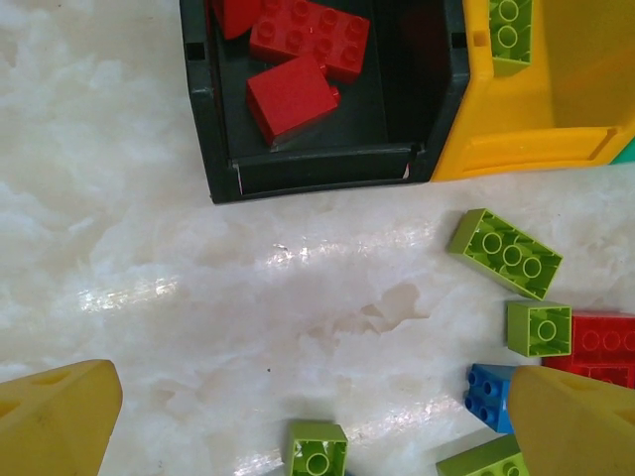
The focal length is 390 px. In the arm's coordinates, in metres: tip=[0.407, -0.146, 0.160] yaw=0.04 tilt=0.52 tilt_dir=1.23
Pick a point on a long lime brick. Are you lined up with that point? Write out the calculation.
Long lime brick: at (505, 254)
Where the gripper would land: (263, 303)
Offset right in the picture ~ 0.152 m
Offset up in the picture ~ 0.031 m
Picture right, in the arm's axes = (cos(yaw), sin(yaw)) = (cos(0.04), sin(0.04)) = (0.999, 0.040)
Picture up, in the arm's axes = (-sin(yaw), cos(yaw)) = (-0.040, 0.999)
Move = offset right * picture right + offset up * picture up = 0.152 * (0.999, 0.040) + 0.031 * (-0.040, 0.999) = (0.151, 0.037) m
Target = tip + move = (0.407, -0.146) + (0.151, 0.037) = (0.558, -0.109) m
Length of the move = sqrt(0.151**2 + 0.037**2) = 0.155 m
Lined up (within 0.02 m)? 0.155 >= 0.02, so no
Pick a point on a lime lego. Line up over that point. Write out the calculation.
Lime lego: at (510, 30)
Where the gripper would land: (263, 303)
Offset right in the picture ~ 0.145 m
Offset up in the picture ~ 0.167 m
Picture right, in the arm's axes = (cos(yaw), sin(yaw)) = (cos(0.04), sin(0.04)) = (0.999, 0.040)
Picture up, in the arm's axes = (-sin(yaw), cos(yaw)) = (-0.040, 0.999)
Move = offset right * picture right + offset up * picture up = 0.145 * (0.999, 0.040) + 0.167 * (-0.040, 0.999) = (0.138, 0.173) m
Target = tip + move = (0.407, -0.146) + (0.138, 0.173) = (0.545, 0.027) m
Length of the move = sqrt(0.138**2 + 0.173**2) = 0.221 m
Lined up before moving (within 0.02 m)? 0.221 >= 0.02, so no
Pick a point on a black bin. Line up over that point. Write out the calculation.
Black bin: at (203, 119)
Where the gripper would land: (263, 303)
Offset right in the picture ~ -0.031 m
Offset up in the picture ~ 0.086 m
Picture right, in the arm's axes = (cos(yaw), sin(yaw)) = (cos(0.04), sin(0.04)) = (0.999, 0.040)
Picture up, in the arm's axes = (-sin(yaw), cos(yaw)) = (-0.040, 0.999)
Move = offset right * picture right + offset up * picture up = -0.031 * (0.999, 0.040) + 0.086 * (-0.040, 0.999) = (-0.034, 0.085) m
Target = tip + move = (0.407, -0.146) + (-0.034, 0.085) = (0.373, -0.061) m
Length of the move = sqrt((-0.034)**2 + 0.085**2) = 0.092 m
Lined up before moving (within 0.02 m)? 0.092 >= 0.02, so no
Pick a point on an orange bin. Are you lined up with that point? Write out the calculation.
Orange bin: at (536, 149)
Where the gripper would land: (263, 303)
Offset right in the picture ~ 0.150 m
Offset up in the picture ~ 0.091 m
Picture right, in the arm's axes = (cos(yaw), sin(yaw)) = (cos(0.04), sin(0.04)) = (0.999, 0.040)
Picture up, in the arm's axes = (-sin(yaw), cos(yaw)) = (-0.040, 0.999)
Move = offset right * picture right + offset up * picture up = 0.150 * (0.999, 0.040) + 0.091 * (-0.040, 0.999) = (0.146, 0.097) m
Target = tip + move = (0.407, -0.146) + (0.146, 0.097) = (0.553, -0.049) m
Length of the move = sqrt(0.146**2 + 0.097**2) = 0.175 m
Lined up (within 0.02 m)? 0.175 >= 0.02, so no
